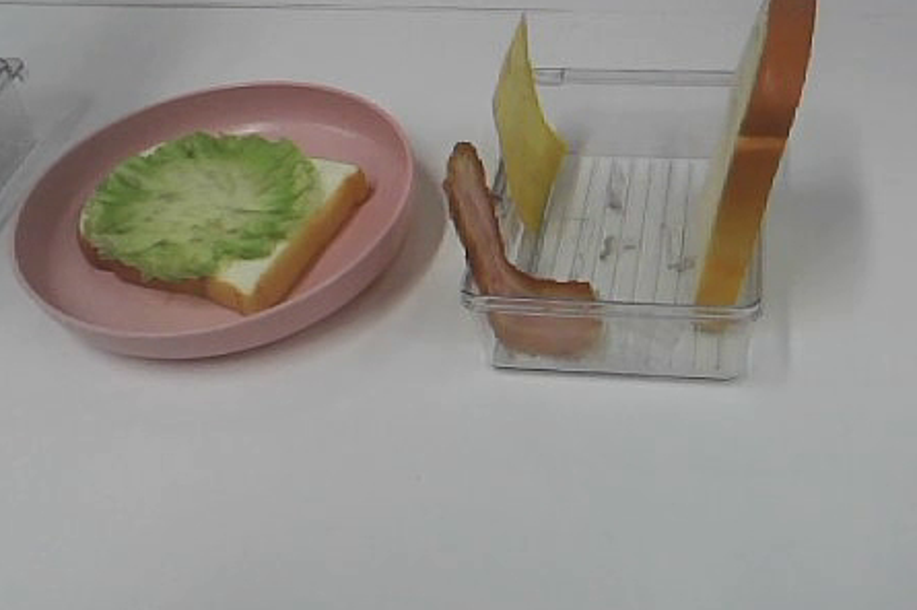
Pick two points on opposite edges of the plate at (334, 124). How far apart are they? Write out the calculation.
Real size ≈ 20.1 cm
Edge pixels: (20, 278), (413, 166)
Size in the image = sqrt((413 - 20)^2 + (278 - 166)^2) = 409 px
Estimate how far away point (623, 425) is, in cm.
46.3
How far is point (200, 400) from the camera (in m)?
0.486
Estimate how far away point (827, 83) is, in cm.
63.0
